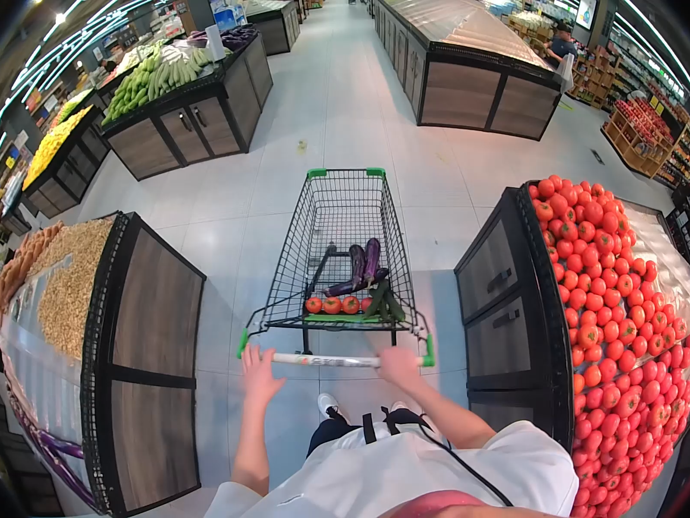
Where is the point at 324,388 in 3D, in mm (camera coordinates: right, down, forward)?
(-118, 726, 1369)

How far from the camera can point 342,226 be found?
1.308m

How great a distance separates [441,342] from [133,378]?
1693 mm

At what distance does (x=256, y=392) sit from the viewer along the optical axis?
50.7cm

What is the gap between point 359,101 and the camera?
2366mm

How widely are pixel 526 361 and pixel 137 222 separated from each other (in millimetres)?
1866

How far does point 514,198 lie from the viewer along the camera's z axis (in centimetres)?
89.4

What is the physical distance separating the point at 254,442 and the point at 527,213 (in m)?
1.116

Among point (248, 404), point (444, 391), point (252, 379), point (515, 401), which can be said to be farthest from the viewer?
point (444, 391)

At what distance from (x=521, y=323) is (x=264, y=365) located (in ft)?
3.007

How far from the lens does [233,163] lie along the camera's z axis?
2.175 metres

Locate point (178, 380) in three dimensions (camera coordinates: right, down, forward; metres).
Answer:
(-0.967, 0.698, 1.201)

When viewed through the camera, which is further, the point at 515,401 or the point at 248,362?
the point at 515,401

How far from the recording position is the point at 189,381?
1.312 meters

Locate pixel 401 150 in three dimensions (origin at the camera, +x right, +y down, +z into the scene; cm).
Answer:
(48.6, -94.0, 214.3)

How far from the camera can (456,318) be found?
1472mm

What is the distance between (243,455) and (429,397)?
0.413 m

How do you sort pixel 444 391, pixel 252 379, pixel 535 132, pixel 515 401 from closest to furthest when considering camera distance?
pixel 252 379
pixel 515 401
pixel 444 391
pixel 535 132

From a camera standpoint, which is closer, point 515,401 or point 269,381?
point 269,381

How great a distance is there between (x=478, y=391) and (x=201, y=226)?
2.297 metres

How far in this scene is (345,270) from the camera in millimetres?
1269

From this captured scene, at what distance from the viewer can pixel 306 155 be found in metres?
2.149
